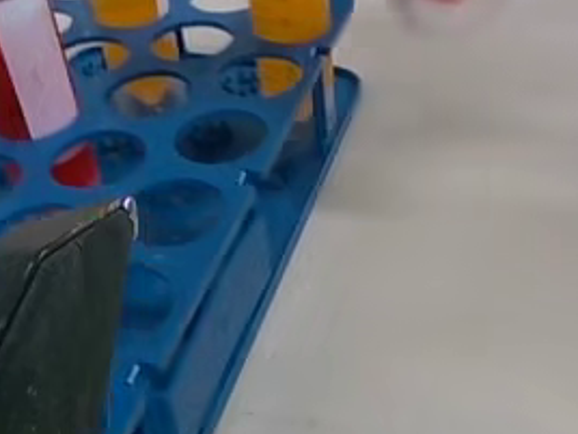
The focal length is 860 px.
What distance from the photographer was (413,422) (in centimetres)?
22.9

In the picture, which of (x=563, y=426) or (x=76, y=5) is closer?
(x=563, y=426)

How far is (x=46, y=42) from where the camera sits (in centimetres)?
24.4

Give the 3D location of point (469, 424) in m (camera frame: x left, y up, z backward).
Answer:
(-0.048, -0.055, -0.226)

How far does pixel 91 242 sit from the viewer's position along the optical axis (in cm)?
8.9

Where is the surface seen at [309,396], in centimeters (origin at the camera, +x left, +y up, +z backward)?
(-0.6, -5.0, -23.9)

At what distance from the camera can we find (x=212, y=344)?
0.719 ft

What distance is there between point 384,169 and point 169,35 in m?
0.091

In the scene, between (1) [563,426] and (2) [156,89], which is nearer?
(1) [563,426]

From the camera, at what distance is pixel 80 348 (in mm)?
84

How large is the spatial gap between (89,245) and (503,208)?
222 millimetres

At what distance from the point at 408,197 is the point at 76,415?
227 millimetres

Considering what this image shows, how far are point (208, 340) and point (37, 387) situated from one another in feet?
0.466

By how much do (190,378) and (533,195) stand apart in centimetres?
14.4

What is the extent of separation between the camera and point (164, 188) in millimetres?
239

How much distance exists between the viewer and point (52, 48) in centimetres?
24.6

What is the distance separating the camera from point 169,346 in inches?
7.74

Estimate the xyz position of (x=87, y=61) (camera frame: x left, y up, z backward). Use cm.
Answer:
(6.9, 5.4, -29.9)

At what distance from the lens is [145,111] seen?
0.284 m

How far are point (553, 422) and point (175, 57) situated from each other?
0.180 meters
